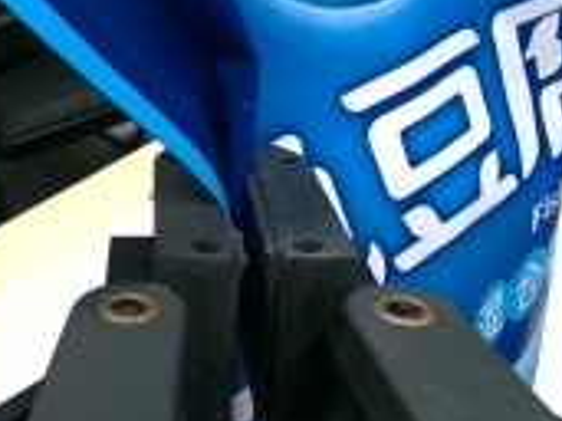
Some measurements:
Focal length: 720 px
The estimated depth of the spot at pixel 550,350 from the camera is 49.0 cm.
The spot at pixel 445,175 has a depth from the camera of 14.9 cm.
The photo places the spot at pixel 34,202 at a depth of 152.8 cm.
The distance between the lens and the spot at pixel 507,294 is 18.1 cm.
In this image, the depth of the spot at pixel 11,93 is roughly 118.4 cm.
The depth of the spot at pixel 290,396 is 8.7 cm.
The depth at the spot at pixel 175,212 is 9.4 cm.
